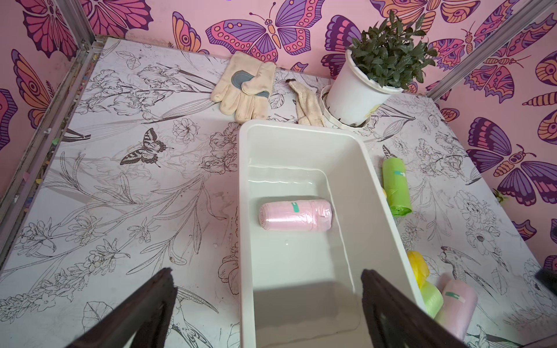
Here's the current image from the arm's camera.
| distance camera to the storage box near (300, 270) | 348 mm. |
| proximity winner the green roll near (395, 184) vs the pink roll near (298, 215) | The pink roll. |
